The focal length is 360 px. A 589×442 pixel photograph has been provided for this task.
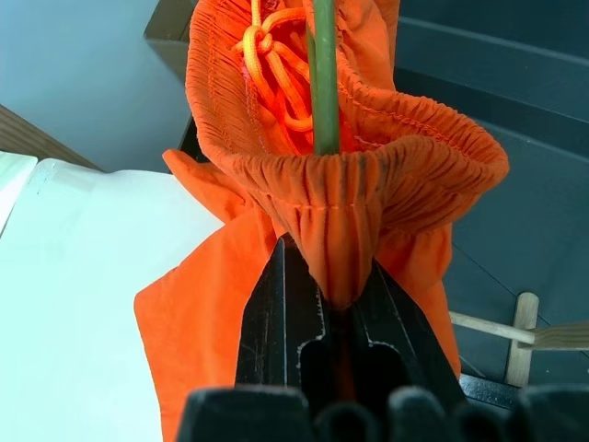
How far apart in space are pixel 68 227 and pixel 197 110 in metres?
0.350

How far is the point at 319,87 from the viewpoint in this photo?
0.239 feet

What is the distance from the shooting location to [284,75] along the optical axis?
11.7 centimetres

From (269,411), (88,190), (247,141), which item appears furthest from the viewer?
(88,190)

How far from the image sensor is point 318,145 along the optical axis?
7.6cm

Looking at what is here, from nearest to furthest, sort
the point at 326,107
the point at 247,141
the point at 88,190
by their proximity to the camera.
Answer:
the point at 326,107 < the point at 247,141 < the point at 88,190

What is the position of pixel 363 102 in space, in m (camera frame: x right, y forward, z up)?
(0.019, 0.094, 0.030)

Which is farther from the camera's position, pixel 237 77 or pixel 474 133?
pixel 237 77

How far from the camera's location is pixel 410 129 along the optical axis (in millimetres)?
87

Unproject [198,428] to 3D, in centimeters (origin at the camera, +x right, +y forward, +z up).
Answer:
(-1.2, 4.6, -2.6)

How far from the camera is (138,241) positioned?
345 millimetres

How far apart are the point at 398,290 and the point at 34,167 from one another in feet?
1.654

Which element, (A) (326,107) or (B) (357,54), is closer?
(A) (326,107)

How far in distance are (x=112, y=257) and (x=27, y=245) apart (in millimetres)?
115

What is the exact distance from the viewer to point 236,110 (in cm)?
11.1

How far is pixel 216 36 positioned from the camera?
4.72 inches

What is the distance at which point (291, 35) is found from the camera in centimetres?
12.0

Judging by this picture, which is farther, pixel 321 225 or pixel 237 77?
pixel 237 77

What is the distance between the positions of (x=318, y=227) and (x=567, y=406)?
4.2 centimetres

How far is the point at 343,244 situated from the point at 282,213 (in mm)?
13

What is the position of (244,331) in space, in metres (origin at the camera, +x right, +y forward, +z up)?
(-0.008, 0.065, -0.020)

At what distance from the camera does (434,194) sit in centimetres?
7.2

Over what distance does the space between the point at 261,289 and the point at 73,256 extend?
361mm
